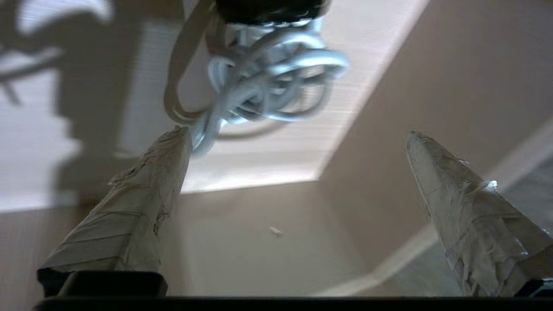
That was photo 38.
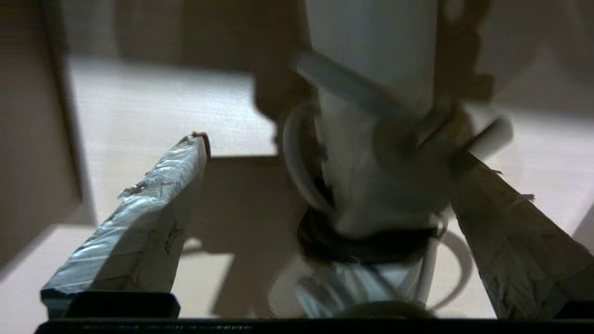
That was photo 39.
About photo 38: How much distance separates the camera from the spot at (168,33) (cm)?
19.3 centimeters.
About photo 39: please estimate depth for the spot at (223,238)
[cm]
17.1 centimeters.
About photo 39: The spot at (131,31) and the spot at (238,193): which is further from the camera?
The spot at (238,193).
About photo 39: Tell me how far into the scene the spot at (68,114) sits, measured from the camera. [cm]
15.6 centimeters.
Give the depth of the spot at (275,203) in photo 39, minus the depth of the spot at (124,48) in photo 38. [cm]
-2.6 centimeters.
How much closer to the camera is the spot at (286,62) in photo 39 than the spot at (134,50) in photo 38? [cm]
5.2 centimeters.
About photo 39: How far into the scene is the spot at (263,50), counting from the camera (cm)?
14.1 centimeters.
